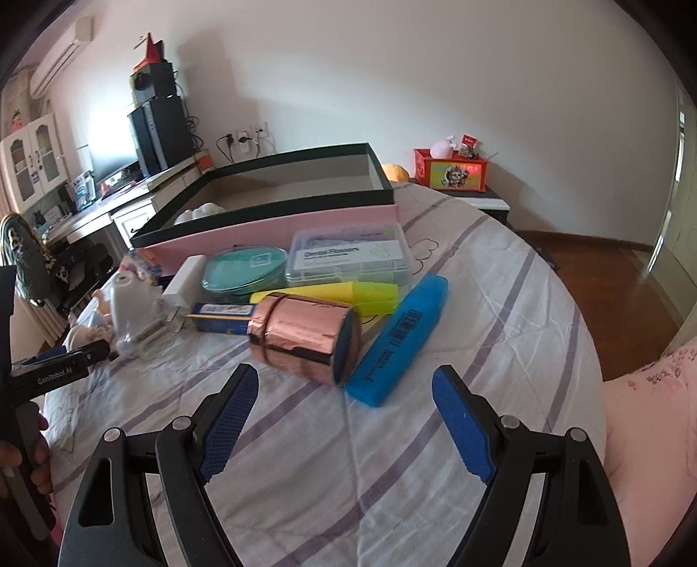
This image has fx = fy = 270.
**Question:** Tell which is farther away: point (343, 525) or point (526, 306).
a. point (343, 525)
b. point (526, 306)
**Answer:** b

**Question:** Point (192, 165) vs point (274, 298): is the first one farther from the camera?
a. Yes
b. No
**Answer:** a

**Question:** Where along the depth axis is point (386, 249), counting from the camera?
a. 11.0 in
b. 16.5 in
c. 4.9 in
d. 7.3 in
**Answer:** d

